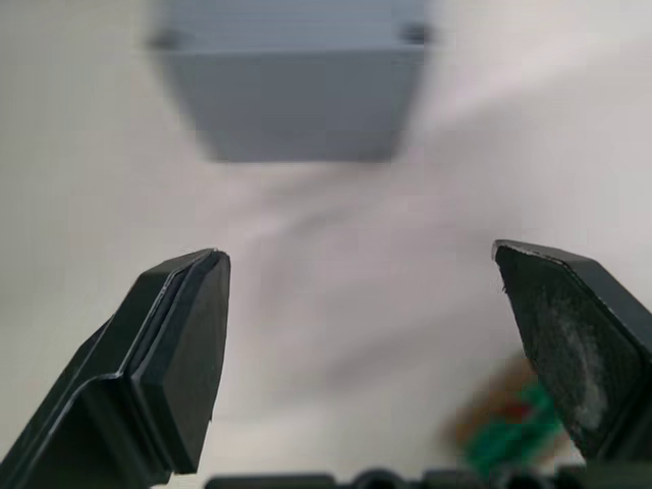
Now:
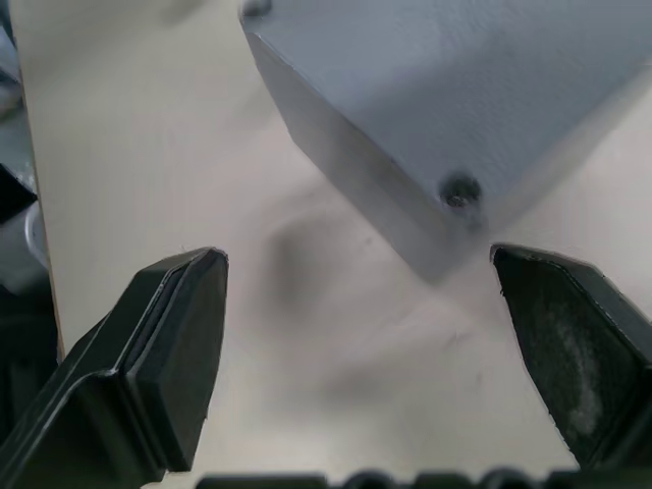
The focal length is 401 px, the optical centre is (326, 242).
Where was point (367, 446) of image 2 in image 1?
hidden
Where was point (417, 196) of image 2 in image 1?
moved
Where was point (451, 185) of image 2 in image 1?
moved
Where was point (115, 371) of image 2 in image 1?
on the gripper
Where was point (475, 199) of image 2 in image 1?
moved
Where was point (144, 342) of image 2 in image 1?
on the gripper
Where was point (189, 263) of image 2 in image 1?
on the gripper
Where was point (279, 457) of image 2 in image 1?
hidden
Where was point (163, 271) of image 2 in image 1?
on the gripper
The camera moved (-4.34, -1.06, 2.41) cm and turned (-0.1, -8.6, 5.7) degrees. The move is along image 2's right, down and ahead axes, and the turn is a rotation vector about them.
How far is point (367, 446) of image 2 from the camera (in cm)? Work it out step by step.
Match in image 1: hidden, so can't triangulate
Depth ≈ 10.6 cm
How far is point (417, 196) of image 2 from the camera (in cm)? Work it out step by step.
Match in image 1: it moved, so can't triangulate
Depth ≈ 8.1 cm
